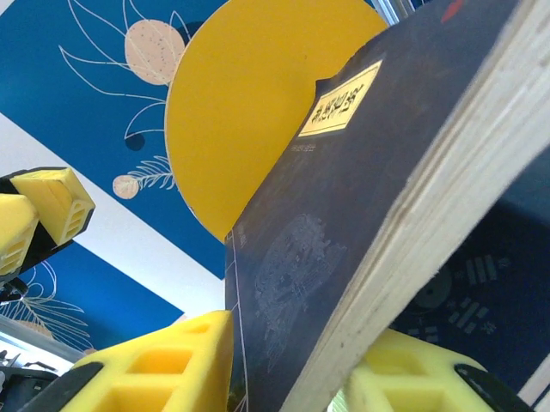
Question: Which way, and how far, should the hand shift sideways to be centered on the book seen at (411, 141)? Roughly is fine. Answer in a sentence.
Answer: Compared with the fingertips, the book seen at (411, 141) sits off to the side by 3 centimeters to the right.

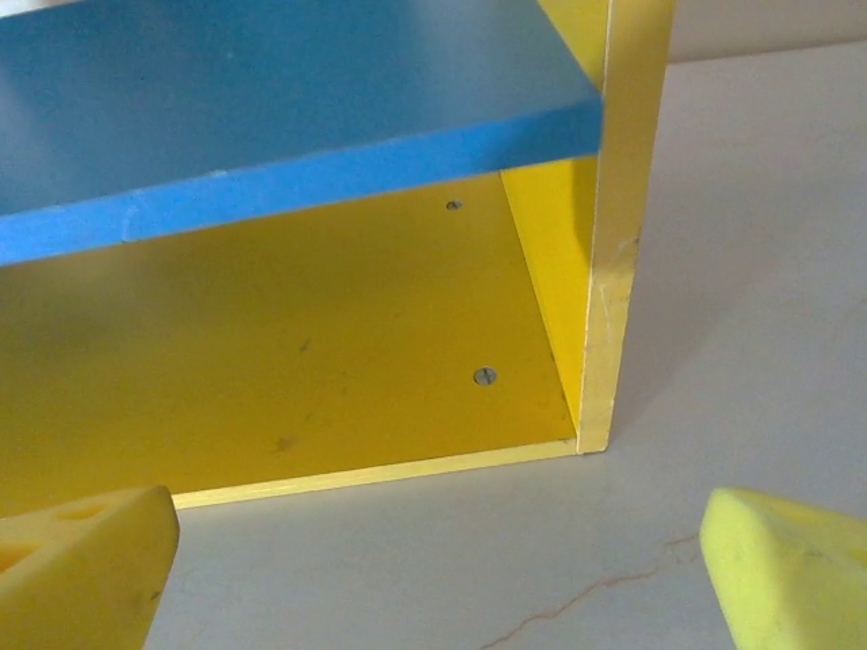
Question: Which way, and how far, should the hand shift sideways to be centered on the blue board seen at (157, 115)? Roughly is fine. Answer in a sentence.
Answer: Compared with the fingertips, the blue board seen at (157, 115) sits off to the side by 7 centimeters to the left.

